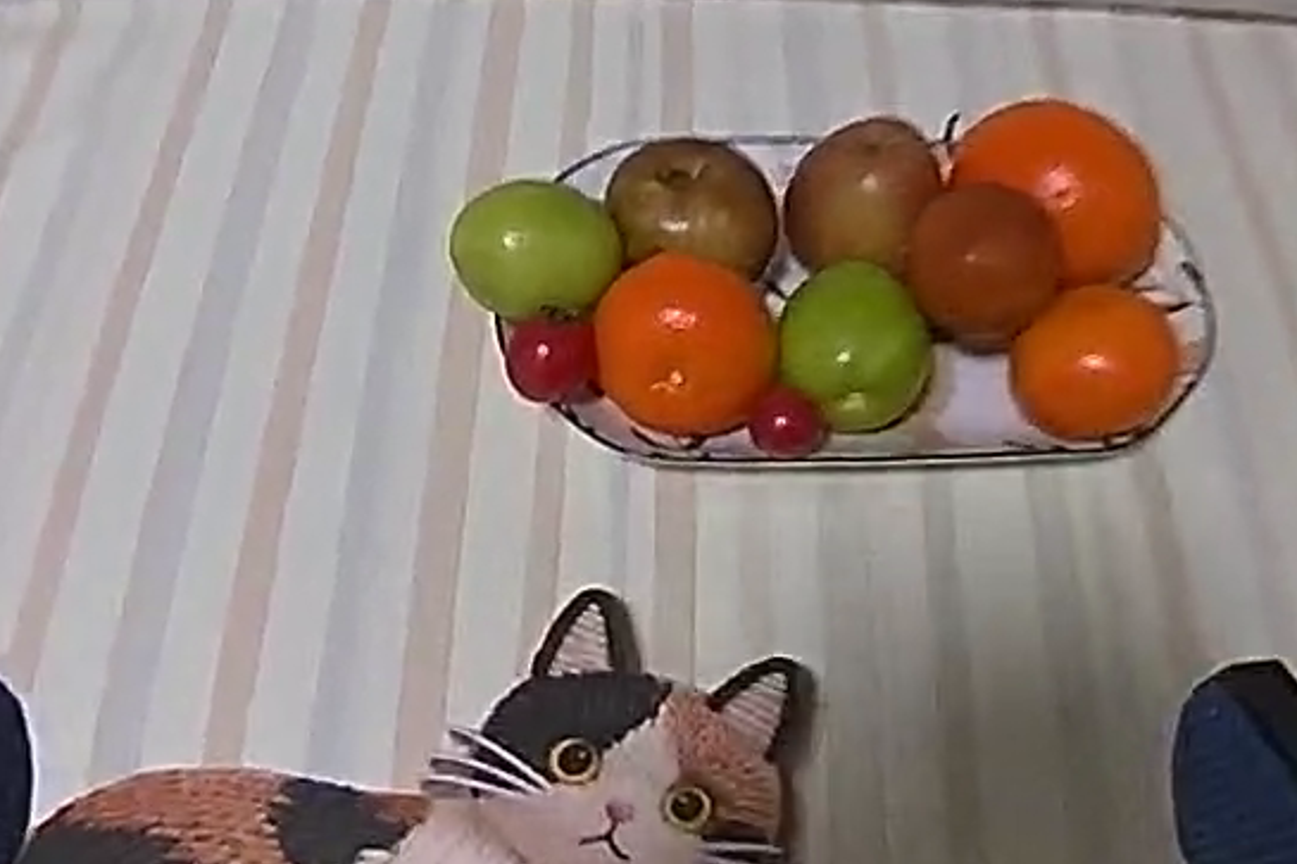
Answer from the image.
**Question:** With the gripper camera view in mind, would the green apple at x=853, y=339 be narrower than 10 centimeters?
A) No
B) Yes
**Answer:** B

**Question:** what move in the camera's directions, left/right, up/down and forward/back, gets the oval plate at x=960, y=424 to where the green apple at x=853, y=339 is?
A) right: 5 centimeters, up: 3 centimeters, back: 3 centimeters
B) left: 5 centimeters, up: 3 centimeters, back: 3 centimeters
C) left: 5 centimeters, down: 3 centimeters, back: 3 centimeters
D) right: 5 centimeters, down: 3 centimeters, back: 3 centimeters
**Answer:** B

